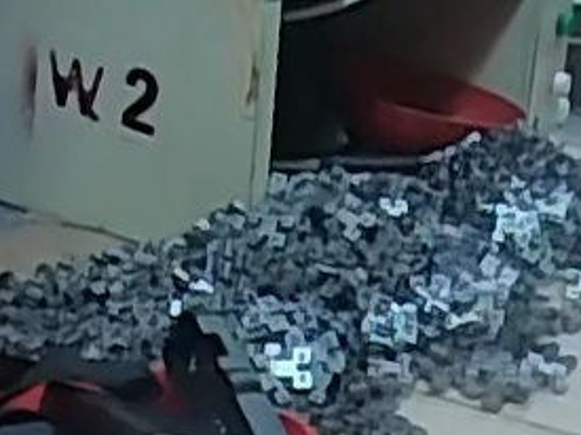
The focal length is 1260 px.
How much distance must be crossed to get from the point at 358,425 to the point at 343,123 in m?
0.552

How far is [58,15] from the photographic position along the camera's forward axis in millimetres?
1060

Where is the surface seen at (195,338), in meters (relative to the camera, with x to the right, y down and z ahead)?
(-0.051, 0.065, 0.672)

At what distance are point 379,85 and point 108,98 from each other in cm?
29.8

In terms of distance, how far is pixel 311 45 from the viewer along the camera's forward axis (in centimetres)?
111.8

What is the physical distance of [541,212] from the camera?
111.2cm

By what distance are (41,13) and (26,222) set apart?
19.0 centimetres

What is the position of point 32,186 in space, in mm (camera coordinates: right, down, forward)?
(-234, -28, 1137)

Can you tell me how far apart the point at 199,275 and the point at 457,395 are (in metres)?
0.186

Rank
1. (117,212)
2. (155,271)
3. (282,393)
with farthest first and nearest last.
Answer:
(117,212) > (155,271) > (282,393)

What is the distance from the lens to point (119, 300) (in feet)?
2.606

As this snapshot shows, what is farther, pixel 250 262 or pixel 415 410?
pixel 250 262

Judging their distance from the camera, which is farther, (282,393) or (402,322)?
(402,322)

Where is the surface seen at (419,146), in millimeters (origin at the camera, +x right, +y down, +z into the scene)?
(134, -74, 1316)

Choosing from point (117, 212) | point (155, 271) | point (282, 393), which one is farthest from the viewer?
point (117, 212)

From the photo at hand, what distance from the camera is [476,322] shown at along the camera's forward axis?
0.865m

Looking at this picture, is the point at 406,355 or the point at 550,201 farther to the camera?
the point at 550,201

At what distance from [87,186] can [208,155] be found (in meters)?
0.136

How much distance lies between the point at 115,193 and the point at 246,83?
17.5 centimetres

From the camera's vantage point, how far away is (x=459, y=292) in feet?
2.989

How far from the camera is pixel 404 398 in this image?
78.3 cm

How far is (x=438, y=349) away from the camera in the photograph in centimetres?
84.8

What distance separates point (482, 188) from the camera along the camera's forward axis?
1136 millimetres
